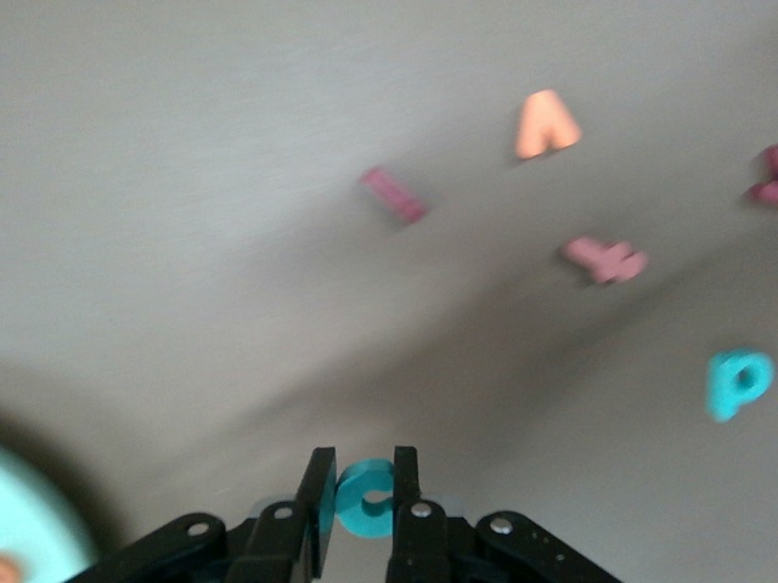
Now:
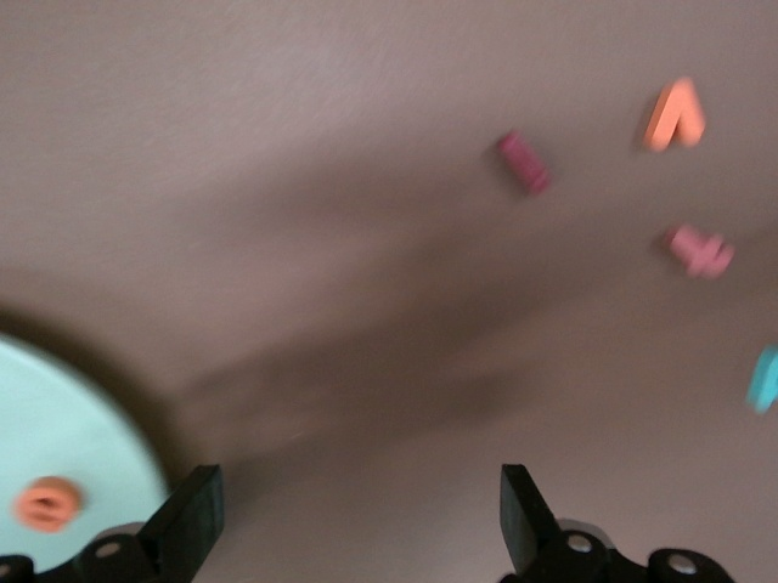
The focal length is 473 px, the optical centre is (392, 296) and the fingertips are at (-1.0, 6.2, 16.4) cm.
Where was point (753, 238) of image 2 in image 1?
[664, 237]
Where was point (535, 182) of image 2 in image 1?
[407, 212]
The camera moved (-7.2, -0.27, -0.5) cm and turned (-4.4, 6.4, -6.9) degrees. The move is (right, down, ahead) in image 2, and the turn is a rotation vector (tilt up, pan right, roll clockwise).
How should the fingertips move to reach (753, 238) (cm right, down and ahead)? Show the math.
Match in image 1: (664, 237)
Lens distortion: small
Without the rotation = (664, 237) rotated by (4.4, -6.4, 6.9) degrees = (607, 233)
Shift in x = 607 - 753 = -146 px
Pixels from centre = 607 - 392 = 215 px
Depth = (focal length · move right - pixels from centre · move ahead) / shift = (473 · (-7.2) - 215 · (-0.5)) / (-146) = (-3405.6 - (-107.5)) / (-146) = -3298.1 / (-146) = 22.6 cm
Right of the camera ≈ 17.4 cm
Down from the camera ≈ -2.8 cm
Offset = (right, down, depth) - fingertips = (17.4, -2.8, 22.6) - (-1.0, 6.2, 16.4) = (18.4, -9.0, 6.2) cm
Would the fingertips close on that exact spot? no
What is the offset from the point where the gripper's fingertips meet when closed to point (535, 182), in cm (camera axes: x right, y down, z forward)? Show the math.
Match in image 1: (407, 212)
Lens distortion: small
Without the rotation = (407, 212) rotated by (4.4, -6.4, 6.9) degrees = (366, 173)
Shift in x = 366 - 535 = -169 px
Pixels from centre = 366 - 392 = -26 px
Depth = (focal length · move right - pixels from centre · move ahead) / shift = (473 · (-7.2) - (-26) · (-0.5)) / (-169) = (-3405.6 - 13) / (-169) = -3418.6 / (-169) = 20.2 cm
Right of the camera = (x - centre x) · depth / focal length = (535 - 392) · 20.2 / 473 = 6.1 cm
Down from the camera = (y - centre y) · depth / focal length = (182 - 296) · 20.2 / 473 = -4.9 cm
Offset = (right, down, depth) - fingertips = (6.1, -4.9, 20.2) - (-1.0, 6.2, 16.4) = (7.1, -11.1, 3.8) cm
Would the fingertips close on that exact spot? no
